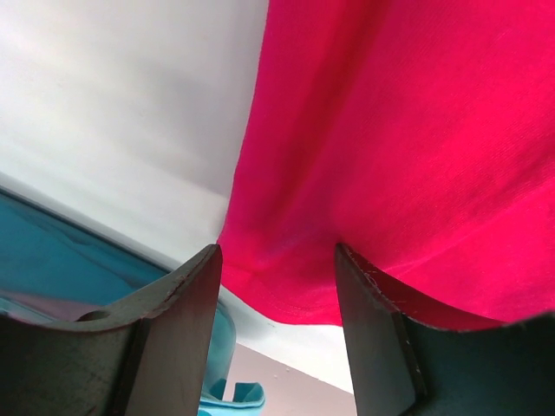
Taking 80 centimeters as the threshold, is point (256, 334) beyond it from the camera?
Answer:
no
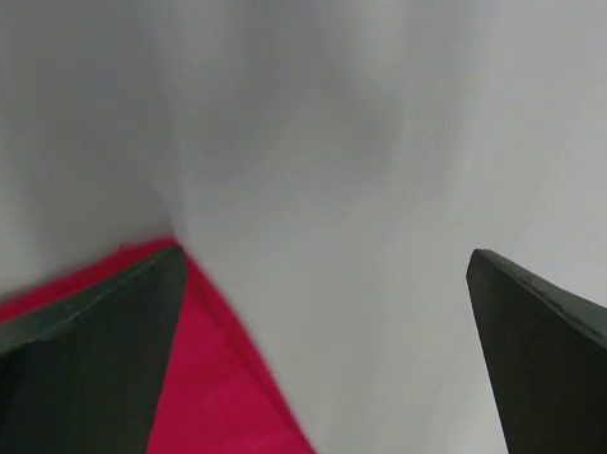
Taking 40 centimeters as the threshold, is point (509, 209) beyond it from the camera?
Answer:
no
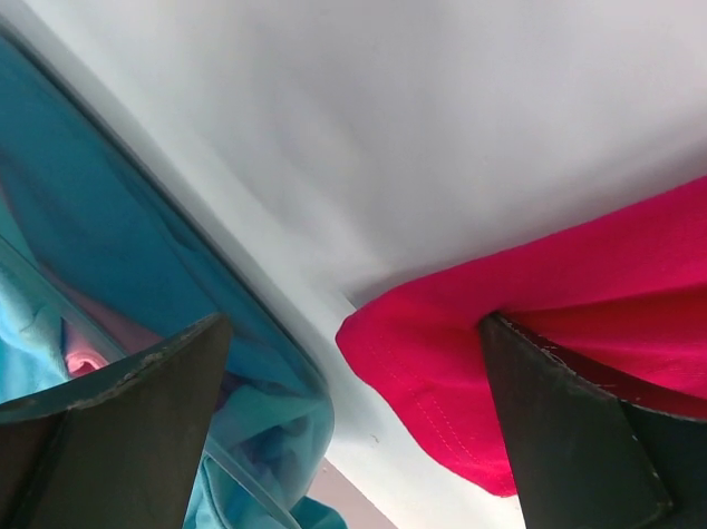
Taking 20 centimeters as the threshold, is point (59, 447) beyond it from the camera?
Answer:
no
